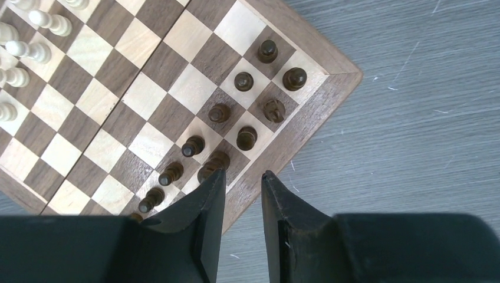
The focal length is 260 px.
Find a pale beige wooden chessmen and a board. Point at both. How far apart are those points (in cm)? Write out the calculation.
Pale beige wooden chessmen: at (15, 76), depth: about 20.7 cm
Board: at (120, 130), depth: about 21.9 cm
Offset in the image plane: about 9.2 cm
Depth offset = 21.9 - 20.7 = 1.2 cm
Straight-line distance = sqrt(offset in the image plane^2 + depth offset^2) = sqrt(9.2^2 + 1.2^2) = 9.3 cm
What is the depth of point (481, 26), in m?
0.210
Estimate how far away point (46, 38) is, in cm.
20.9
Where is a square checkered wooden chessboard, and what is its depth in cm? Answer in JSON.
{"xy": [205, 51], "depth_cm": 20.3}
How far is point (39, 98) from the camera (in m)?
0.218
